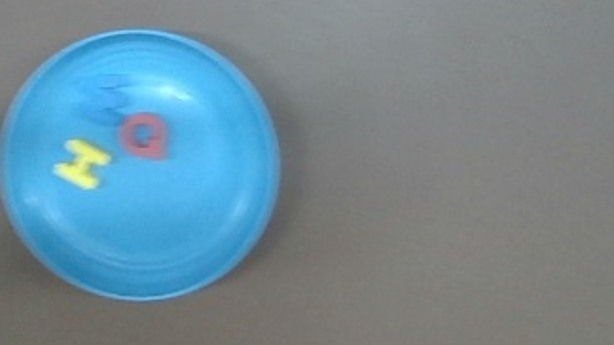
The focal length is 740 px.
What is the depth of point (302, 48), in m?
0.541
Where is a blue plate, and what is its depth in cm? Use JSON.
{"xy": [139, 156], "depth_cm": 54.0}
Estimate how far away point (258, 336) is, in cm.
56.4
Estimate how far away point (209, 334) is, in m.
0.564
